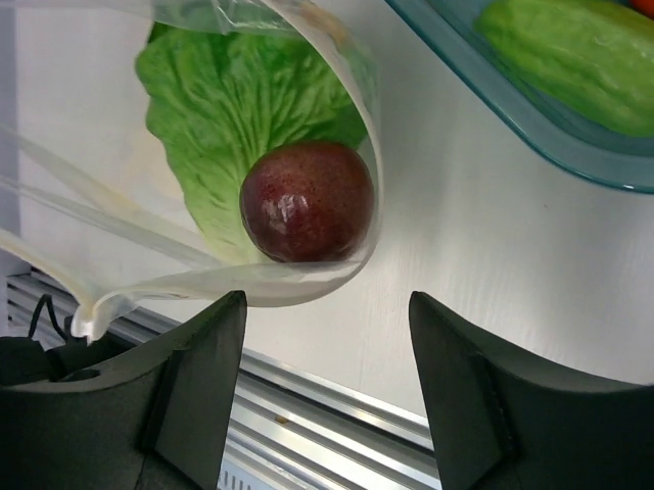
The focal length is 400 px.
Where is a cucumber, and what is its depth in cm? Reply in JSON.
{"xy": [585, 51], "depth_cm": 19.7}
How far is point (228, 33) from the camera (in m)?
0.173
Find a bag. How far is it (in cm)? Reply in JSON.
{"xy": [128, 186], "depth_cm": 47.8}
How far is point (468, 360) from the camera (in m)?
0.087
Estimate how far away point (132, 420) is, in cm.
6.5
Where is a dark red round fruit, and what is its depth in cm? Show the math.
Location: (308, 194)
Endpoints: (240, 201), (373, 201)
Span in the image = 373 - 240 = 133 px
Physical span ≈ 5.9 cm
Distance from the camera = focal length * physical span / span in the image = 400 * 5.9 / 133 = 17.7 cm
